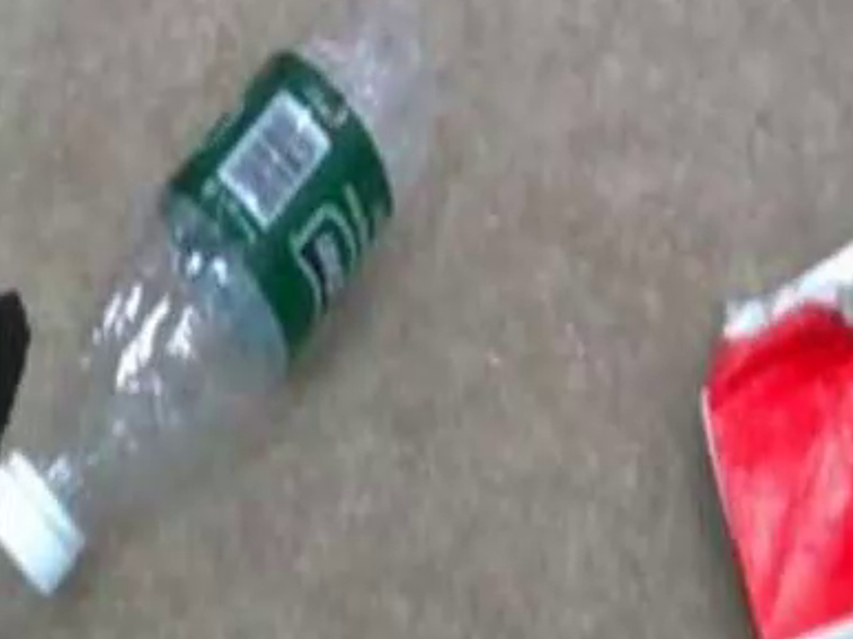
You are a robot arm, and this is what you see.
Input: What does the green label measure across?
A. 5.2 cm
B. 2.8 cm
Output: A. 5.2 cm
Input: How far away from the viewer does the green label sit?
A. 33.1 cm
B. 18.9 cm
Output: A. 33.1 cm
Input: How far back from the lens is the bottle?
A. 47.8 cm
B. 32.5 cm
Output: B. 32.5 cm
